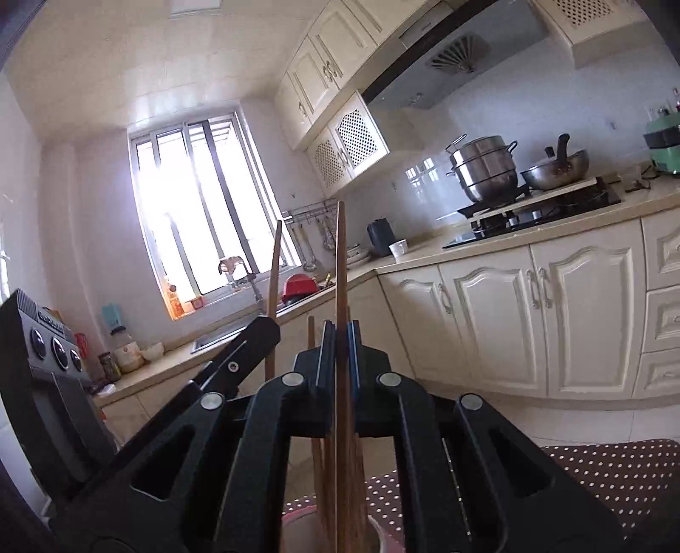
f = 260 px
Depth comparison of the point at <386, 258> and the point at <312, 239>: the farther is the point at <312, 239>.
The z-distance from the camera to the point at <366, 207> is 217 cm.
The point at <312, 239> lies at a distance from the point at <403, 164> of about 85 cm.
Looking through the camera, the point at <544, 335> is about 71 cm away.
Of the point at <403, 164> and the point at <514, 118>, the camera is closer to the point at <514, 118>.
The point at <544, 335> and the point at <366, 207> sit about 171 cm from each other.
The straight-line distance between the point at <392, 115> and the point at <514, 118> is 75 cm.
